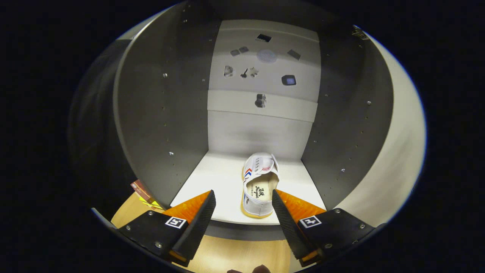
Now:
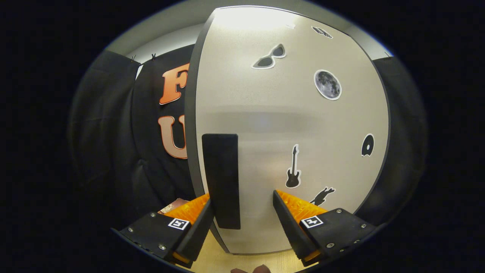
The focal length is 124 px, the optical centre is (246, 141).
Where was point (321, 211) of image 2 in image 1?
on the gripper
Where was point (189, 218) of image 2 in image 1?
on the gripper
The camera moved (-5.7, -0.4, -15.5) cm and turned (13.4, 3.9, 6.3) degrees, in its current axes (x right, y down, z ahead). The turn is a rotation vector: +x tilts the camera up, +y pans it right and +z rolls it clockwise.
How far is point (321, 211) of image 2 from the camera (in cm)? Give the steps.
Same point in image 1: it moves with the camera, so can't triangulate
Depth by eye ~ 7.9 cm
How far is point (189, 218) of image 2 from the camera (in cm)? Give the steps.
Same point in image 1: it moves with the camera, so can't triangulate
Depth by eye ~ 7.8 cm
